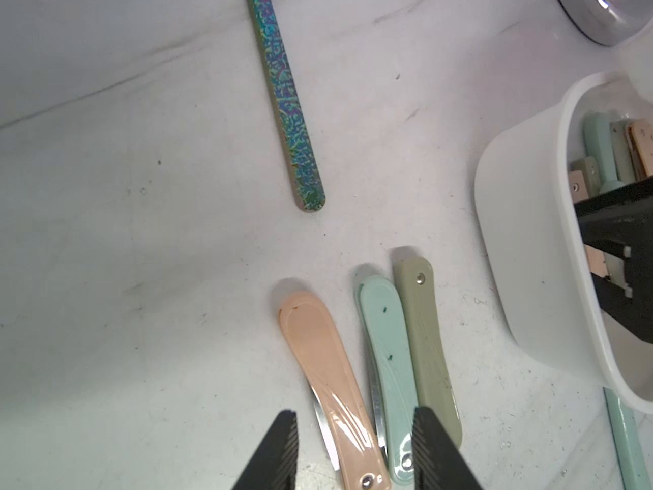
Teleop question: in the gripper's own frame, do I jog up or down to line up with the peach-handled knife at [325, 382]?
down
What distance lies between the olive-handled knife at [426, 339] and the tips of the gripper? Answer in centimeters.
around 9.4 cm
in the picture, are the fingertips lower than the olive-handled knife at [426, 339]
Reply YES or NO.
YES
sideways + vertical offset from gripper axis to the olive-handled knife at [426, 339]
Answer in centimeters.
4.4 cm to the right / 4.1 cm down
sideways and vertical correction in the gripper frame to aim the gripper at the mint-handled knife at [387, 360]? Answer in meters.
0.022 m to the right / 0.042 m down
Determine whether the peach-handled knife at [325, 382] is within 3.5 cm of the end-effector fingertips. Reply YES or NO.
NO
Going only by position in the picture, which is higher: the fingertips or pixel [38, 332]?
pixel [38, 332]
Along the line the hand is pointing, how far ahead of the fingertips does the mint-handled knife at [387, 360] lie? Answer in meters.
around 0.061 m
